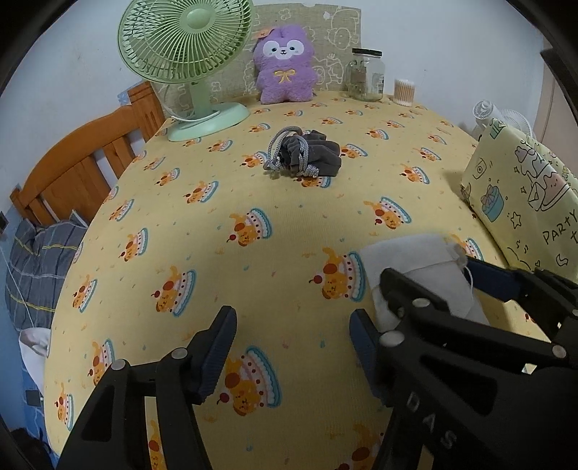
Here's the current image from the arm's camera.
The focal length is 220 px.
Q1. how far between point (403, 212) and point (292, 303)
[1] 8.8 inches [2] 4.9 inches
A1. 2

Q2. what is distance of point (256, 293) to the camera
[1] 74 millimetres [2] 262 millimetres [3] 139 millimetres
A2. 3

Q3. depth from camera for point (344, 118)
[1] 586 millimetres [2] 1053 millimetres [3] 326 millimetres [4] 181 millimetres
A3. 3

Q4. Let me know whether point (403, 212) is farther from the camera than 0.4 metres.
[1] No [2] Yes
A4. 1

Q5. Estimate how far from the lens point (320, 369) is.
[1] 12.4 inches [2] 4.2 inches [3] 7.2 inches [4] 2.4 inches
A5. 2

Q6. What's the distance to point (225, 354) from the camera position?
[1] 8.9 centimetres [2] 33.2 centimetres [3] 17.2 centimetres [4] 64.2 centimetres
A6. 1

